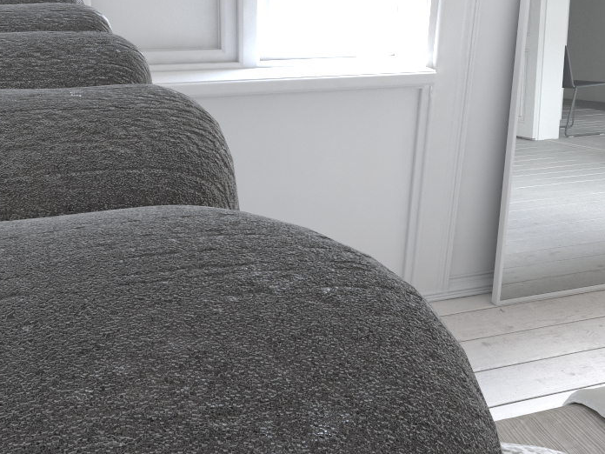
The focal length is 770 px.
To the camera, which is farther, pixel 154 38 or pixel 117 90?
pixel 154 38

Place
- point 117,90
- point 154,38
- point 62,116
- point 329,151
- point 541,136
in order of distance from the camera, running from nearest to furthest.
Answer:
point 62,116, point 117,90, point 154,38, point 329,151, point 541,136

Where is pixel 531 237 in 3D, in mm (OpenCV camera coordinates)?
(796, 39, 2689)

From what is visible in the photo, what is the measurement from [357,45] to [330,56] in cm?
10

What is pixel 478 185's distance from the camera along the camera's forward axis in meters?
2.67

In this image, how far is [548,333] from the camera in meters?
2.54

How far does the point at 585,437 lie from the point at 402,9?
5.27ft

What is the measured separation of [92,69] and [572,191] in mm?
2517

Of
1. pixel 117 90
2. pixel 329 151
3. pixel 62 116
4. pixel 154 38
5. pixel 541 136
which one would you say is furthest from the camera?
pixel 541 136

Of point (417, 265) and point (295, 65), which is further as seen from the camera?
point (417, 265)

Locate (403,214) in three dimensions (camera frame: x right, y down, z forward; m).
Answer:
(0.34, -0.04, 2.60)

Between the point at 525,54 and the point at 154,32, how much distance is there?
45.3 inches

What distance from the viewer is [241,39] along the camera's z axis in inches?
89.3

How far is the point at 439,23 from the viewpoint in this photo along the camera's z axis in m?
2.37

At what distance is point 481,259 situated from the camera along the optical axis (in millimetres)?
2793

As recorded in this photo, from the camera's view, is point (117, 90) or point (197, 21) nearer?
point (117, 90)

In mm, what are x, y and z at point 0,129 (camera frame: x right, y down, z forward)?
(-102, -33, 262)

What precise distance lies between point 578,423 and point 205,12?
1600 mm

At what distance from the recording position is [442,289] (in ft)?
9.01

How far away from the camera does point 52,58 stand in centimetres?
41

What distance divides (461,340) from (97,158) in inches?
91.9

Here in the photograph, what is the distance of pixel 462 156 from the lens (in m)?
2.57

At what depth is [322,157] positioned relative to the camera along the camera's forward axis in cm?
242
